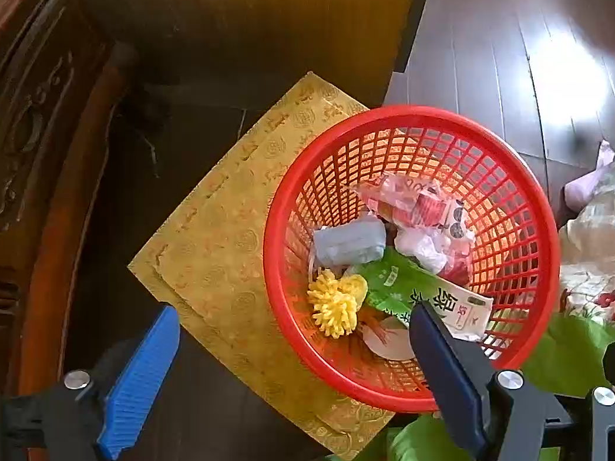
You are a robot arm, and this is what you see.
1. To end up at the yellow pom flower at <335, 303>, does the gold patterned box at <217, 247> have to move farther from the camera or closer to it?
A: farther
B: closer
B
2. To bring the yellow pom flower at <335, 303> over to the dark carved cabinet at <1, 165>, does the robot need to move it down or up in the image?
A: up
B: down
A
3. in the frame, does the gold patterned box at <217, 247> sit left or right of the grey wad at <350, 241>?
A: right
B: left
B
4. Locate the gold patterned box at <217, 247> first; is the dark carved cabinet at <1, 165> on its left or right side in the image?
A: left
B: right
A
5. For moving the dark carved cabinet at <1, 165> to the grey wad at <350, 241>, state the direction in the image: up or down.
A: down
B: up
A
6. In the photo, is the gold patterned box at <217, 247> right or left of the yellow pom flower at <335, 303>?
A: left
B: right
A
